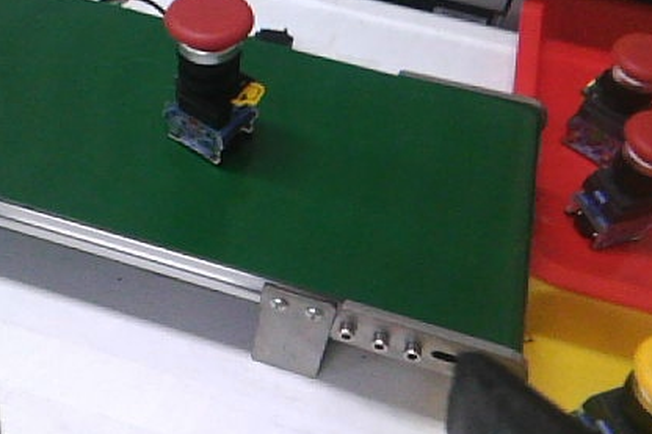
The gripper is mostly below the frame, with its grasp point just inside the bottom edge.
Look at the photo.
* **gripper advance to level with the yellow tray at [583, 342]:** 24.9 centimetres
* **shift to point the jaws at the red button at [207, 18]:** Left: 0.9 centimetres and up: 3.2 centimetres
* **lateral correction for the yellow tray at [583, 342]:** Right
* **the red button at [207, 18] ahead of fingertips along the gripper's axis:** 23.8 centimetres
